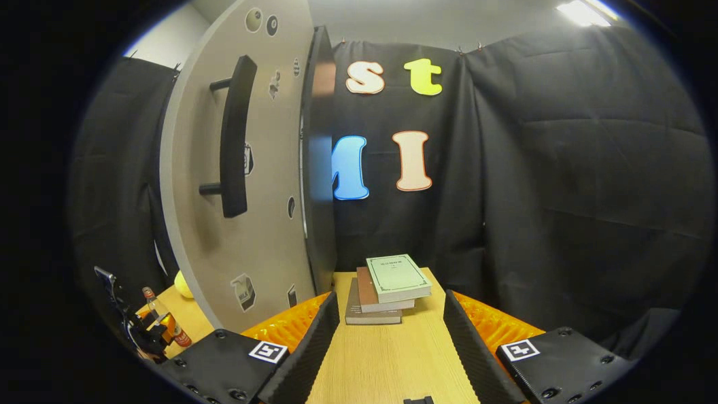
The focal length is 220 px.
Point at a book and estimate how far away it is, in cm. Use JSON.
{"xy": [402, 283], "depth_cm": 62.9}
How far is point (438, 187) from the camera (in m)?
0.983
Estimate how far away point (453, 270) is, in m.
1.033
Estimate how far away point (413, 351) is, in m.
0.442
